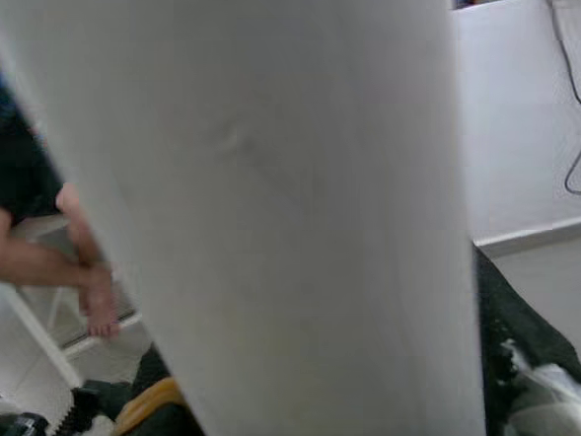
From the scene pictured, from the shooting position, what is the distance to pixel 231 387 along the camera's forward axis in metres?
0.072

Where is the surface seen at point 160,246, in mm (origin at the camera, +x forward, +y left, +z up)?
(62, 20, -4)

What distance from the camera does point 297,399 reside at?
71 millimetres

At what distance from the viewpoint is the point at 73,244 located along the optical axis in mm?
921

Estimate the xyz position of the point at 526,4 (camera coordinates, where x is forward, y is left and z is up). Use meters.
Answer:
(0.909, -0.556, 0.503)

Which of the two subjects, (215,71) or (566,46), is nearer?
(215,71)

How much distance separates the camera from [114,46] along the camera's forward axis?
0.162 ft

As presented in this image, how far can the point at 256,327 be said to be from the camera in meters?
0.065

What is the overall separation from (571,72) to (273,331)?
1.214 metres

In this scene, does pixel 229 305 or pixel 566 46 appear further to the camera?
pixel 566 46

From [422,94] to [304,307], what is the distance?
0.120ft

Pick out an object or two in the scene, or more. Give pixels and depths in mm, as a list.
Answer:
- leg (280, 214): 56 mm

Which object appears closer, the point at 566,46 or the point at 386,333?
the point at 386,333

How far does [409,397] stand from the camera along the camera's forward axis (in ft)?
0.236

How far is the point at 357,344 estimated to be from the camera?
6.6 centimetres

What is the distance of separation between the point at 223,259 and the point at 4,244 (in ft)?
3.282

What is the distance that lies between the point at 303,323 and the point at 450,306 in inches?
1.03

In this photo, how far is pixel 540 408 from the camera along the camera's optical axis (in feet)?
0.222
